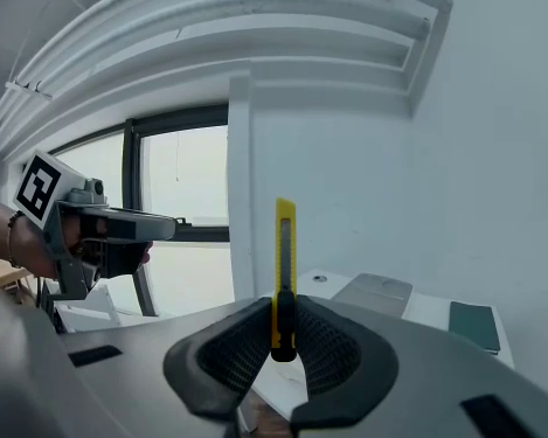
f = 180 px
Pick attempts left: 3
Seen from the camera, which is farther off, pixel (x=146, y=291) or the utility knife at pixel (x=284, y=251)? Reply in plain English.
Out of pixel (x=146, y=291) and the utility knife at pixel (x=284, y=251), the one further from the camera is pixel (x=146, y=291).

Between pixel (x=259, y=322) and pixel (x=304, y=91), which is at greater depth? Reply in plain English.
From the camera's viewpoint, the farther of pixel (x=259, y=322) and pixel (x=304, y=91) is pixel (x=304, y=91).

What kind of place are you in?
I'm in an indoor room with white walls, dark-framed windows and pipes running near the ceiling.

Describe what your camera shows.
Black gripper fingers hold a yellow utility knife upright in a white-walled room, with a person's hand holding another device with a square marker on the left.

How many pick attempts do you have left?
I have 3 pick attempts left.

Tell me the distance between the camera and pixel (x=422, y=258). [inches] Reply in plain English.
Measured from the camera, pixel (x=422, y=258) is 29.9 inches away.

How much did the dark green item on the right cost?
Can't tell from a photo.

Which one is closer to the lens, pixel (x=271, y=56) or pixel (x=275, y=322), in this image? Reply in plain English.
Looking at pixel (x=271, y=56) and pixel (x=275, y=322), what sits nearer the lens is pixel (x=275, y=322).

